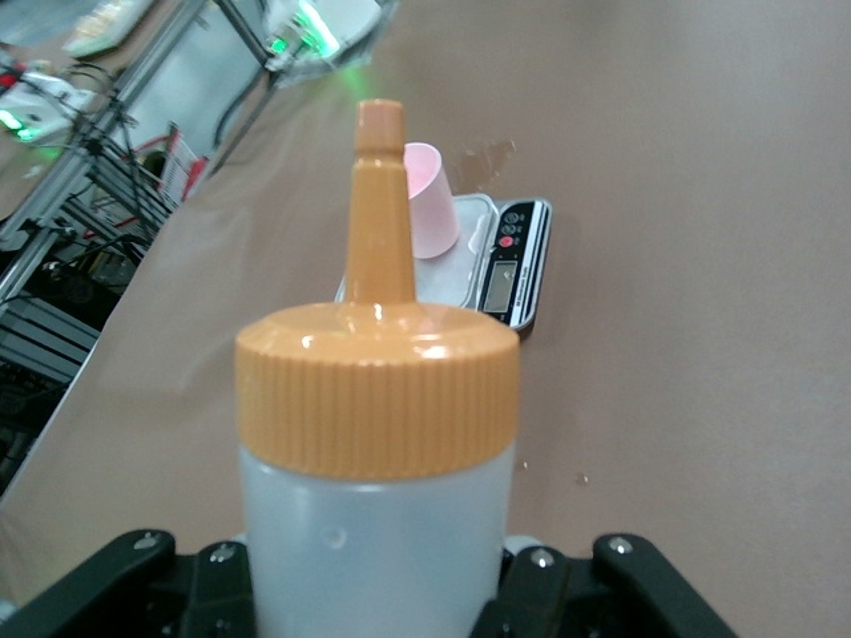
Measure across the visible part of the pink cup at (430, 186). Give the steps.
Actual size ≈ 9.8 cm
Edges: (427, 143), (437, 255)
Size in the image = √((437 − 427)² + (255 − 143)²) = 112 px
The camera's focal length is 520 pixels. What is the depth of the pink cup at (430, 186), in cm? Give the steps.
Depth = focal length × actual size ÷ size in the image = 520 × 9.8 ÷ 112 = 45.5 cm
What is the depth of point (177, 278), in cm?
71.1
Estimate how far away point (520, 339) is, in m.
0.448
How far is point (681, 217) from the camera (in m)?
0.447
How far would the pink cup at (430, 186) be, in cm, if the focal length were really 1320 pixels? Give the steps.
Depth = focal length × actual size ÷ size in the image = 1320 × 9.8 ÷ 112 = 115.5 cm
